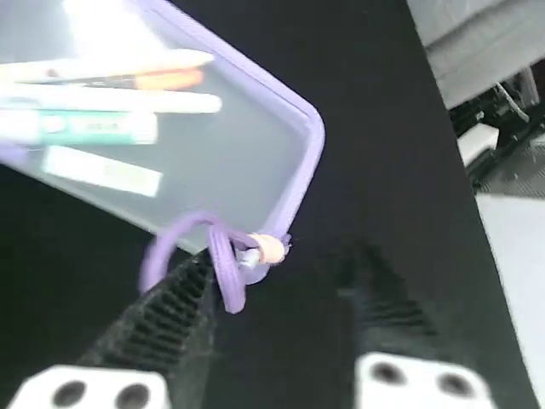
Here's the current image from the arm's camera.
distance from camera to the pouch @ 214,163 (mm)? 270 mm
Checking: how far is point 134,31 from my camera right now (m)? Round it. 0.25 m
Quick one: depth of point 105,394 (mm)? 72 mm
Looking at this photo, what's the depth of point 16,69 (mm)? 223 mm
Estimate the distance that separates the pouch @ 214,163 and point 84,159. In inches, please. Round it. 3 in
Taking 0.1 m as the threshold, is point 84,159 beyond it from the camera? yep
